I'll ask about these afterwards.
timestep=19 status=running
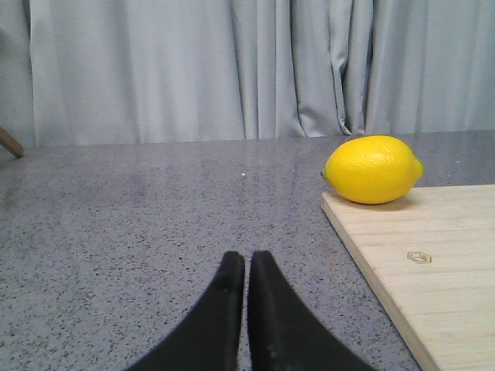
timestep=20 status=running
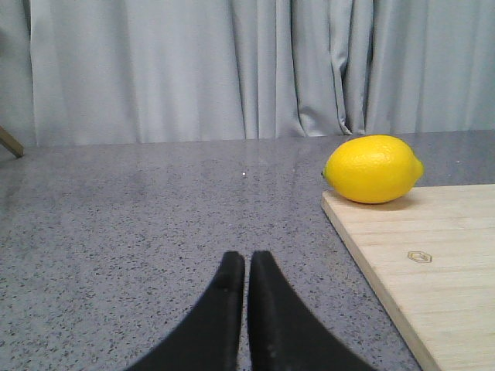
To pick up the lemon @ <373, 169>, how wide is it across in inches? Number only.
2.9

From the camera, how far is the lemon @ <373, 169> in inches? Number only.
13.6

